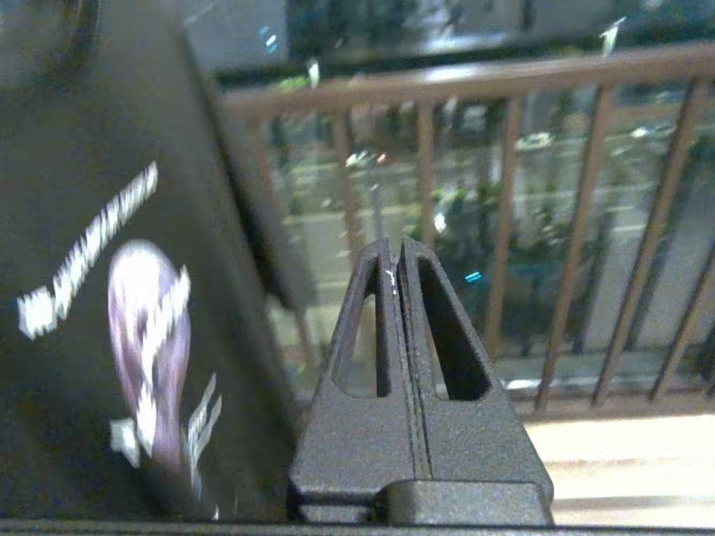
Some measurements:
What's the distance to the spot at pixel (x=659, y=514) from the camera position? Answer: Around 119.1 cm.
Is the gap between the camera and the spot at pixel (x=669, y=434) smaller than 300 cm? Yes or no? Answer: Yes.
Let me check the distance from the spot at pixel (x=631, y=423) to the spot at pixel (x=689, y=455). Answer: Straight line: 12.6 cm.
distance from camera to the spot at pixel (x=631, y=423)? Answer: The camera is 115.7 cm from the spot at pixel (x=631, y=423).
Determine the distance from the spot at pixel (x=667, y=400) to the spot at pixel (x=659, y=514). Answer: roughly 28.9 cm
